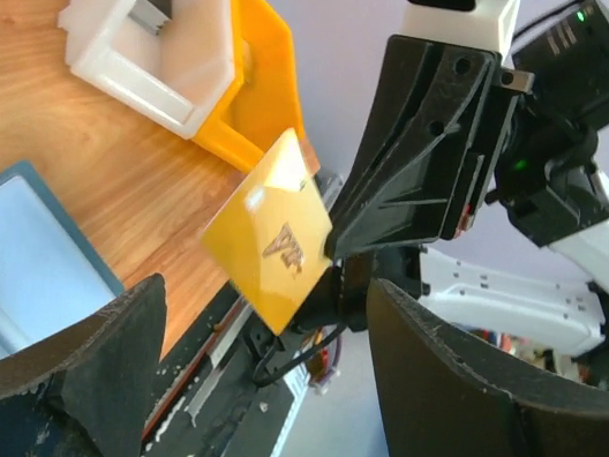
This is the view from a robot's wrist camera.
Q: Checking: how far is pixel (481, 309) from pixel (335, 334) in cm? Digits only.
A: 15.0
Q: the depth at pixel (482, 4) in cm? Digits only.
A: 25.5
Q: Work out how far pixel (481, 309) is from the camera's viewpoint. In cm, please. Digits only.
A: 49.2
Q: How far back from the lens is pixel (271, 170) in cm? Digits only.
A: 18.3
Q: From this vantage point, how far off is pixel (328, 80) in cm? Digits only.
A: 75.1
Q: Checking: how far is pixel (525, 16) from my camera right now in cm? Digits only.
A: 64.0
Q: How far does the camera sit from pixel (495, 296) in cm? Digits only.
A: 49.2
